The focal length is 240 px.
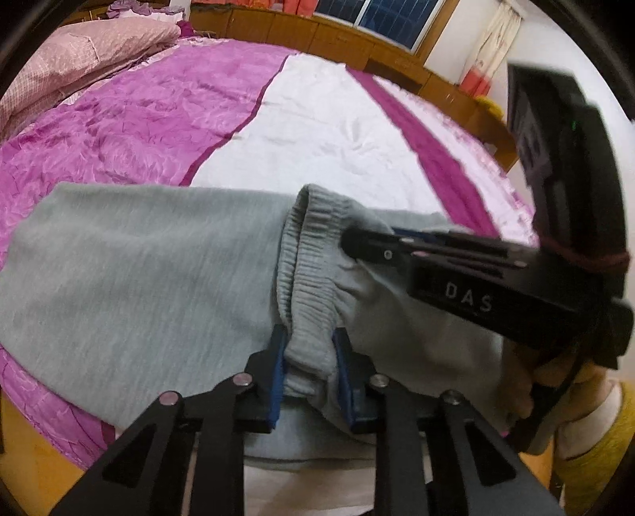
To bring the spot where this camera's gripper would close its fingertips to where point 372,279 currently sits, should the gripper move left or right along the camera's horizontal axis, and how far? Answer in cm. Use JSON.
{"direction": "right", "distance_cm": 3.8}

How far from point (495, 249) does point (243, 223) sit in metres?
0.16

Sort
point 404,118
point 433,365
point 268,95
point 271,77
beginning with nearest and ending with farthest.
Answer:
1. point 433,365
2. point 268,95
3. point 271,77
4. point 404,118

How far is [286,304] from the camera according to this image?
0.420 feet

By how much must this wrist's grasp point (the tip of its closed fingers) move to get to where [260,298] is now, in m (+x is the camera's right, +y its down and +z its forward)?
(-0.025, -0.020, 0.001)

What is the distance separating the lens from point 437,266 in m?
0.09

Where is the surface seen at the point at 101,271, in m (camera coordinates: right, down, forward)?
(-0.118, 0.000, 0.103)

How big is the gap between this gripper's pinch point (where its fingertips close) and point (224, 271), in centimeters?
5.8

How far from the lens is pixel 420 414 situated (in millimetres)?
61

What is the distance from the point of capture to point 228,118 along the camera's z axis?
0.27m

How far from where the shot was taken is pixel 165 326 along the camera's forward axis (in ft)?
0.35

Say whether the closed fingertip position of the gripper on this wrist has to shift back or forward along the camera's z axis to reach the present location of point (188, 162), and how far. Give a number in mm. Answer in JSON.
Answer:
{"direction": "forward", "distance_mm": 52}

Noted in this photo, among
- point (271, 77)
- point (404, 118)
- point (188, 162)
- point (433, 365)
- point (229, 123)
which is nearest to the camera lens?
point (433, 365)

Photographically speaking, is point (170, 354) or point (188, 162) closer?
point (170, 354)

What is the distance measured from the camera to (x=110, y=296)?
0.10 m

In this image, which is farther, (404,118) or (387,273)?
(404,118)

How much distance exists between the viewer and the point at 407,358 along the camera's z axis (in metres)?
0.13

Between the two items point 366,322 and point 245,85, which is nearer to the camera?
point 366,322

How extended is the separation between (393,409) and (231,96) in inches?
17.69

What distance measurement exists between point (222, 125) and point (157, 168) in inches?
5.37

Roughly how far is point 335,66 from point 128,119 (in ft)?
3.63

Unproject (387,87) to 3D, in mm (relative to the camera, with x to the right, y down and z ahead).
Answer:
(398, -910, 901)

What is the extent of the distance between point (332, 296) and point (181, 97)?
0.39 m

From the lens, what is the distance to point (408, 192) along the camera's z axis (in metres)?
0.28

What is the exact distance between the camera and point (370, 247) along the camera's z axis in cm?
13.7

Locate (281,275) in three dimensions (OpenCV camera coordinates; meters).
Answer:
(-0.014, 0.002, 0.136)

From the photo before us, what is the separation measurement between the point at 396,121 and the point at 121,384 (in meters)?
0.64
